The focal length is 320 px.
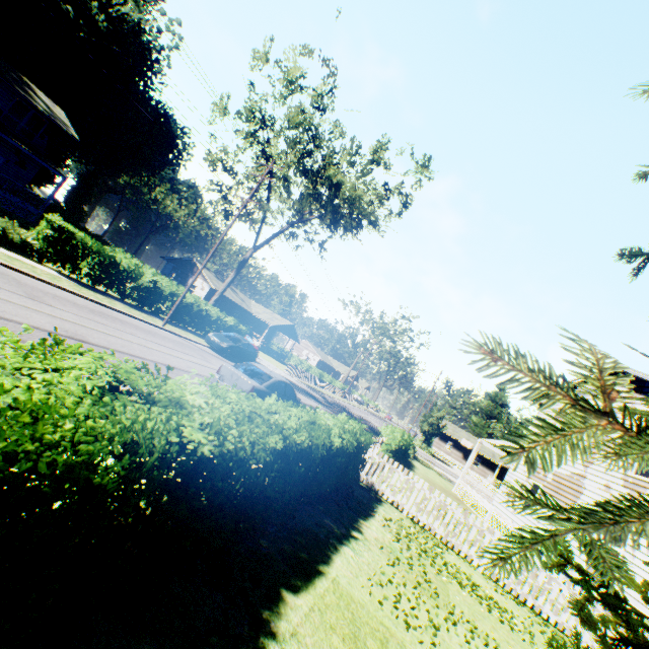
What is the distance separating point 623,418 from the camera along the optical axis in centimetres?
178

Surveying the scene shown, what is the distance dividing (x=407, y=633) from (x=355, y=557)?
147 cm

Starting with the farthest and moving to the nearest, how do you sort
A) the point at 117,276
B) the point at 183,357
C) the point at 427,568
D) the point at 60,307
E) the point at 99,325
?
1. the point at 117,276
2. the point at 183,357
3. the point at 99,325
4. the point at 60,307
5. the point at 427,568

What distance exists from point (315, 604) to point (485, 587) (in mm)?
7043

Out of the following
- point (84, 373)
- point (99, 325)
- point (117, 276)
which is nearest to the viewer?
point (84, 373)

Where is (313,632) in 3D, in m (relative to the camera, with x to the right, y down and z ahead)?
(-0.13, 3.68, 3.88)

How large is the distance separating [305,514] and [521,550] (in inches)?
222

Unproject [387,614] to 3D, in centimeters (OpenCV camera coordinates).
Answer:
(99, 453, 508)

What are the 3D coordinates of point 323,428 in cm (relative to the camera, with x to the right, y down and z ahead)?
(-1, 219, 685)

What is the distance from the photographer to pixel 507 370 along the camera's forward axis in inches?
77.9

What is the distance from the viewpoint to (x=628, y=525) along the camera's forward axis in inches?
69.2

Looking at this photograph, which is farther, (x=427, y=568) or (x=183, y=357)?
(x=183, y=357)

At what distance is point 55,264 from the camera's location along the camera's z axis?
15.9 metres

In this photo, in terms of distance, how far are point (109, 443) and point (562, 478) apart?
64.9 ft

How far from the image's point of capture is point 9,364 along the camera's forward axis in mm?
2035

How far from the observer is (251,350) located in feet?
79.3

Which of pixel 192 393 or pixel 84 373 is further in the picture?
pixel 192 393

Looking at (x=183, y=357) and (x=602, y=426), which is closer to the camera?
(x=602, y=426)

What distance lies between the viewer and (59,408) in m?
1.92

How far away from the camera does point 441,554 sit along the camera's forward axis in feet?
29.8

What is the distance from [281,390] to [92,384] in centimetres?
1003

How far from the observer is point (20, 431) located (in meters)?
1.66

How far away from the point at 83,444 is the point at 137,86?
66211 mm
